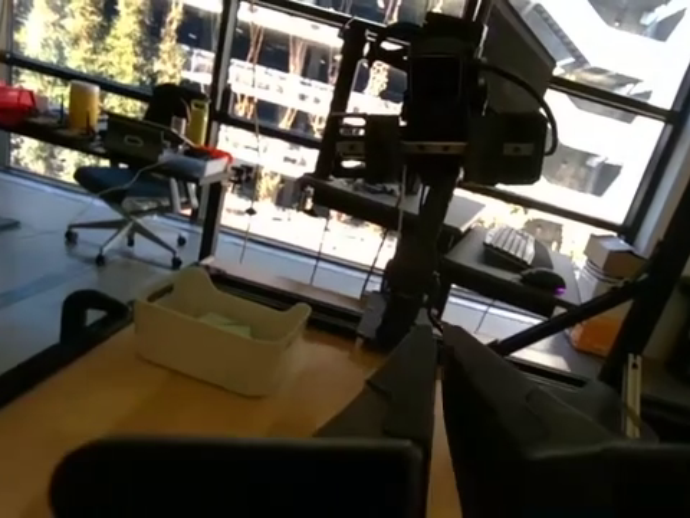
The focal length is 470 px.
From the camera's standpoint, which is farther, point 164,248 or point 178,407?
point 164,248

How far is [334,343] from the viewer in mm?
756

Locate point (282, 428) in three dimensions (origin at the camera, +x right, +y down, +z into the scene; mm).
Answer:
(-70, 195, 542)

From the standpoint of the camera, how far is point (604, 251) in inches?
124.55

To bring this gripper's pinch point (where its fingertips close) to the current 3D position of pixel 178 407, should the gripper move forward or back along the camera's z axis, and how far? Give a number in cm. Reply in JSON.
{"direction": "forward", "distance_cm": 43.0}

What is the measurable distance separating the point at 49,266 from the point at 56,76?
1604 millimetres

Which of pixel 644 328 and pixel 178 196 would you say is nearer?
pixel 644 328

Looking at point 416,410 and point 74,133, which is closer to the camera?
point 416,410

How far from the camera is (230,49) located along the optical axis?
334.9cm

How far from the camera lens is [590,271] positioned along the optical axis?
3.301m

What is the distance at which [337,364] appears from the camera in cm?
69.6

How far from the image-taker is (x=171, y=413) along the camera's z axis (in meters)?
0.525

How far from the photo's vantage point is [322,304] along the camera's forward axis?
83.7cm

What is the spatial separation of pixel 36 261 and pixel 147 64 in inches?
61.80

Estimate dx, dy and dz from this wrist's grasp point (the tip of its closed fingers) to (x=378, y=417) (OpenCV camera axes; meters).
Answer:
(-0.016, 0.001, -0.046)

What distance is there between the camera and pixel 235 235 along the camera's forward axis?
3.569m

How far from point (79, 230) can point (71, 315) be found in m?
2.943

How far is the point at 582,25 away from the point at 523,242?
99.64 inches

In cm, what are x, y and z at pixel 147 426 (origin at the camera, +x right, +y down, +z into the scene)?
(-20.3, 17.4, 49.9)

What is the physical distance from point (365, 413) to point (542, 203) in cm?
374.3

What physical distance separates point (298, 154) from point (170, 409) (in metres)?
3.037

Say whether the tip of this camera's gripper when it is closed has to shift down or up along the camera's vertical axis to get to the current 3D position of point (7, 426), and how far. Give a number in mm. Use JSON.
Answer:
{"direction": "down", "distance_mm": 137}

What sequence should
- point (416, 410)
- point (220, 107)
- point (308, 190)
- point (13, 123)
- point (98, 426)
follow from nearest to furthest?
point (416, 410)
point (98, 426)
point (308, 190)
point (13, 123)
point (220, 107)

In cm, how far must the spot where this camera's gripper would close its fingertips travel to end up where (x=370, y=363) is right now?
63.0

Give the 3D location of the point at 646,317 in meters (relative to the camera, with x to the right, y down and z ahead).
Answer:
(0.465, 0.090, 0.671)

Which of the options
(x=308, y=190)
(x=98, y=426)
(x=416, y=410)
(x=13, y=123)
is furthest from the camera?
(x=13, y=123)

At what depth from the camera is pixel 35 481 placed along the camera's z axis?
415 millimetres
